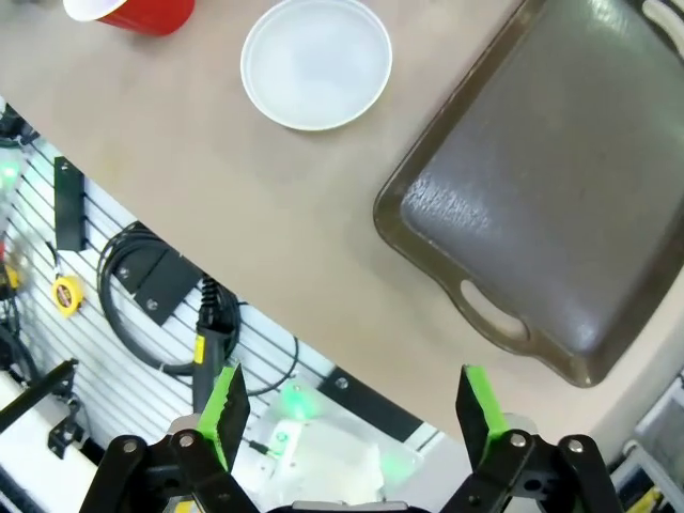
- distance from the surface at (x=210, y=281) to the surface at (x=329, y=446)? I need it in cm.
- roughly 28.1 cm
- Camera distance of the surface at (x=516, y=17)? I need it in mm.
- The surface at (x=516, y=17) sits about 268 mm away.
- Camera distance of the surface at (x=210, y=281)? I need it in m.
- 0.484 m from the camera.
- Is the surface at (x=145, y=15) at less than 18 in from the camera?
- Yes.
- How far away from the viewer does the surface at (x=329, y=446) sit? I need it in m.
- 0.506 m.
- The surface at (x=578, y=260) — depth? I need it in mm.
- Looks like 315 mm.
